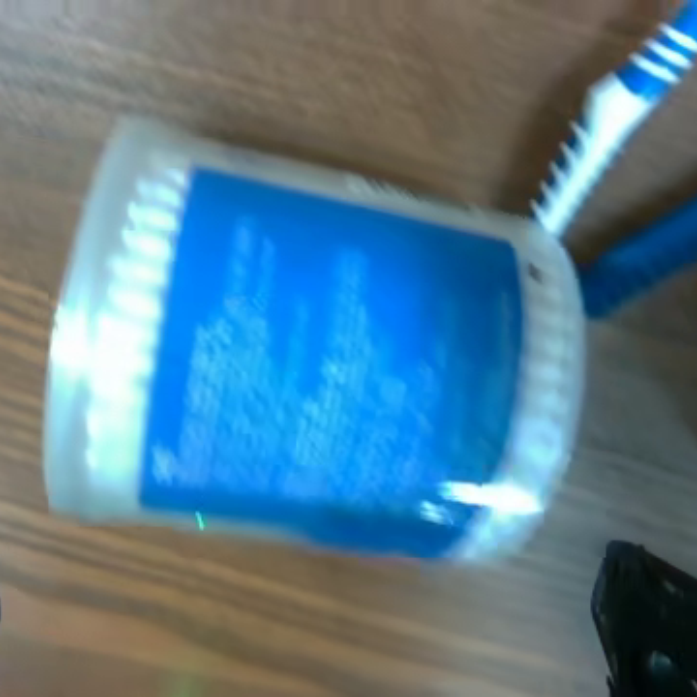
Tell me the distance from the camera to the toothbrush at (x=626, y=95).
Roughly 5.3 in.
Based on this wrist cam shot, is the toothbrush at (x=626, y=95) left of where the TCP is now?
no
